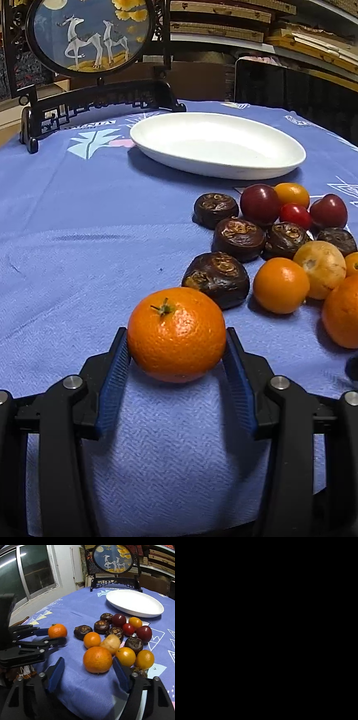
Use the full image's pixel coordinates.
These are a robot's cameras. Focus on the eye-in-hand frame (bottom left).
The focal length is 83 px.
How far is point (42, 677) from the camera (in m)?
0.065
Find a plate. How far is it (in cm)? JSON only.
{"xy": [135, 603], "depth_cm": 30.4}
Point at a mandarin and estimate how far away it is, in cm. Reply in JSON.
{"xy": [57, 630], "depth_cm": 16.4}
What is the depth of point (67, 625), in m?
0.250
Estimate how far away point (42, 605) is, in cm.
107.7
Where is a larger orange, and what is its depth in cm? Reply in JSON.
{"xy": [97, 659], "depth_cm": 10.8}
